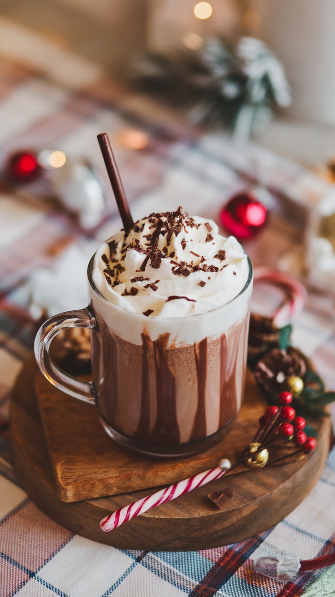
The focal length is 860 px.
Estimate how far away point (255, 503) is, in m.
0.460
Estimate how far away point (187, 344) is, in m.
0.432
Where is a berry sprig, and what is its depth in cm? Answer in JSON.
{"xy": [283, 426], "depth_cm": 46.4}
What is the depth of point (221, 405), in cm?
47.0
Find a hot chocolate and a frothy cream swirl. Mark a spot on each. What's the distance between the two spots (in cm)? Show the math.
Hot chocolate: pixel (170, 333), depth ~ 42.6 cm
Frothy cream swirl: pixel (170, 267), depth ~ 43.9 cm
Offset in the image plane ~ 3.3 cm
Depth offset = 43.9 - 42.6 = 1.3 cm
Total distance = sqrt(offset in the image plane**2 + depth offset**2) = sqrt(3.3**2 + 1.3**2) = 3.5 cm
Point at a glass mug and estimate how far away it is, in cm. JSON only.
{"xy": [158, 371], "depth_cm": 43.9}
